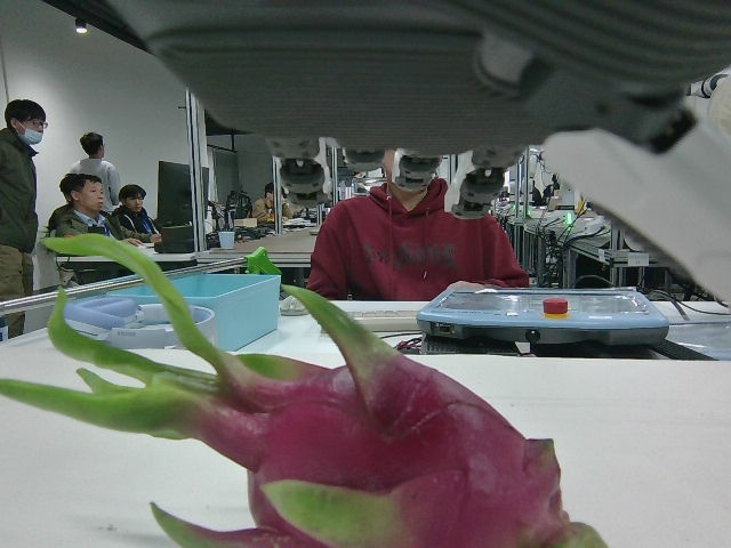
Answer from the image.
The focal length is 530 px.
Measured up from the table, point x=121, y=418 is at 4 inches.
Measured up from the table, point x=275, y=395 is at 4 inches.
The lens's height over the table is 7 inches.
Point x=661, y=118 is 7 inches above the table.
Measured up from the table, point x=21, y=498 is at 0 inches.
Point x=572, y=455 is 0 inches above the table.
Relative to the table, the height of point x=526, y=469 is 3 inches.
